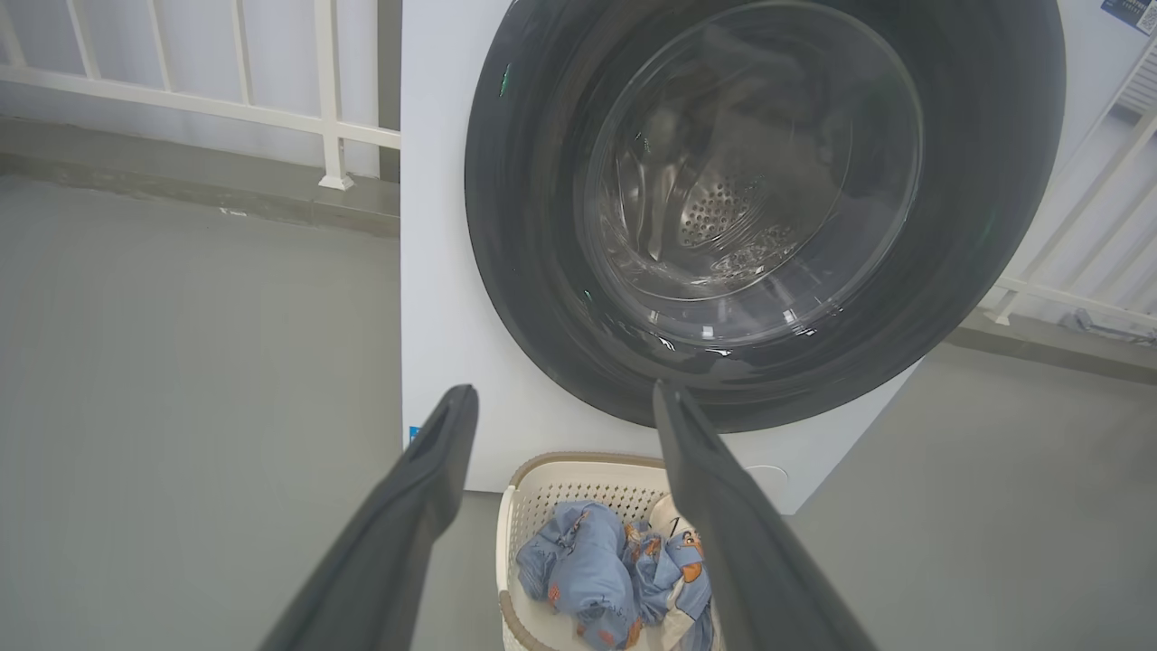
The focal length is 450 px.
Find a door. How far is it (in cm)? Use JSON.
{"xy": [532, 272], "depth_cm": 39.0}
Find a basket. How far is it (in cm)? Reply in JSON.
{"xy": [552, 476], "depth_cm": 52.5}
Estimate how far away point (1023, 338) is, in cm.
136.4
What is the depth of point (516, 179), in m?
0.35
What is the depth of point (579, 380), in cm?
44.5
